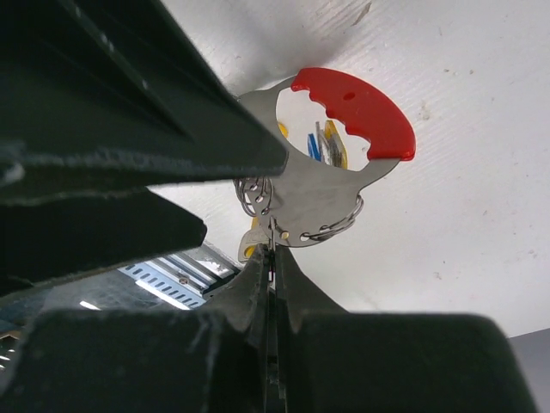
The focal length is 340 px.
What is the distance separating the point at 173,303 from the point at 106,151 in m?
0.42

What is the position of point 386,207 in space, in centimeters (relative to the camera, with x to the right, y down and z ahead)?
(10.2, -0.1, 31.1)

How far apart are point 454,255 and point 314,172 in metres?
0.27

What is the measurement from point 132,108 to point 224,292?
50mm

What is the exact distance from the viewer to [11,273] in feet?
0.36

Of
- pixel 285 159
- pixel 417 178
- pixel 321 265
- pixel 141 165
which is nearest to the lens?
pixel 141 165

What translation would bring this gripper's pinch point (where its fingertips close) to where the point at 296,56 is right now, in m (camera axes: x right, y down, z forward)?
(0.015, -0.119, 0.073)

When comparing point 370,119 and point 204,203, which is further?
point 204,203

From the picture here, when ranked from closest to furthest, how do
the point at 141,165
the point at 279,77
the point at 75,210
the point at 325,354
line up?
the point at 325,354
the point at 141,165
the point at 75,210
the point at 279,77

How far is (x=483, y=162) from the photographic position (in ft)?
0.90

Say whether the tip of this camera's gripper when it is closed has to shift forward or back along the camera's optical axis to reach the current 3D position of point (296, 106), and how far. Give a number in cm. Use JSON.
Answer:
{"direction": "forward", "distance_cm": 9.7}

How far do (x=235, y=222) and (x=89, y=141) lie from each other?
0.27 metres

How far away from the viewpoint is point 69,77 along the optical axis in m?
0.06

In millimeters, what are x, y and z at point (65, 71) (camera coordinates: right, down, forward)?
(-40, -26, 63)

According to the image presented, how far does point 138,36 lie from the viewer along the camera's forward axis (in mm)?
83

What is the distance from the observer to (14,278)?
11.1cm

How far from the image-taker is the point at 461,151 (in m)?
0.27

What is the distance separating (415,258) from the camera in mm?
359

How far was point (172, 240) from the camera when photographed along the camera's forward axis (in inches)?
5.87

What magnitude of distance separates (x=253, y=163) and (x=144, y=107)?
3.4cm

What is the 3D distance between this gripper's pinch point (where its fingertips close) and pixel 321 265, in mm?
235

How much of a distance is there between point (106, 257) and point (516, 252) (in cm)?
38.6

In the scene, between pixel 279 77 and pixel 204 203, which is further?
pixel 204 203

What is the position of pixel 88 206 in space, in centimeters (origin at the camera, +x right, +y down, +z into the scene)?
(-7.6, -0.1, 13.4)

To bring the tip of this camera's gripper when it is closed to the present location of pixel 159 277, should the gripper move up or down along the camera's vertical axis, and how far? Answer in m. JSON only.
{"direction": "down", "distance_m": 0.065}

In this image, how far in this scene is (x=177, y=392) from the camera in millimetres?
29

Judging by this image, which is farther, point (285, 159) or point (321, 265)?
point (321, 265)
